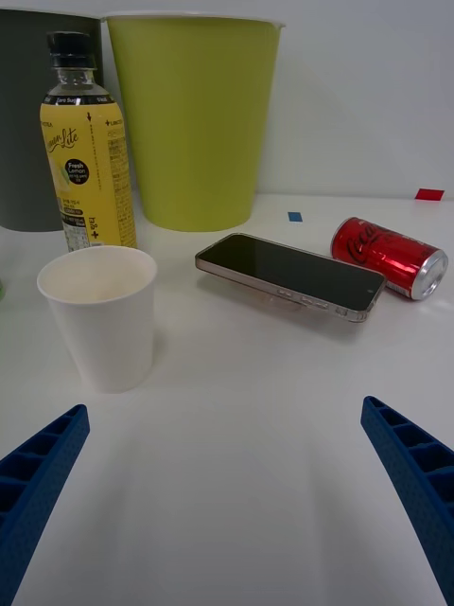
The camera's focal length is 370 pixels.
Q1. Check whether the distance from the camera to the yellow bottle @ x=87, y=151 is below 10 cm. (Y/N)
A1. N

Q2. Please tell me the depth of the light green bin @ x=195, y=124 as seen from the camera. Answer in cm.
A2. 40.8 cm

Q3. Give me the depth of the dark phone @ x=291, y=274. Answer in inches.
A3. 12.7 in

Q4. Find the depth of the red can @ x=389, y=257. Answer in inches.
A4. 14.2 in

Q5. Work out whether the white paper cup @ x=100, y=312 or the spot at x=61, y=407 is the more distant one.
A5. the spot at x=61, y=407

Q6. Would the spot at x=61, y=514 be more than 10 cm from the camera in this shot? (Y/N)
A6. Y

